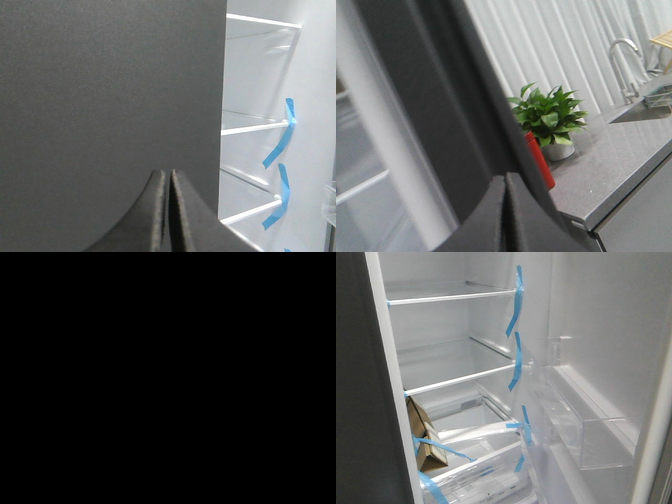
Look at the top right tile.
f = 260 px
How far would I have to move to get from the spot at (356, 28) to the blurred white strip near (387, 126) in a straight line? Tell me briefly. -> Approximately 73mm.
How far from the camera would you say the grey counter near (619, 153) is? Tell me briefly. -> Depth: 978mm.
What's the camera depth reading for the blurred white strip near (387, 126)? Tell me briefly. -> 195mm, roughly.
For this image, is the camera closer to the potted plant near (549, 118) or not, when compared with the tap near (618, 70)? (yes/no) -> yes
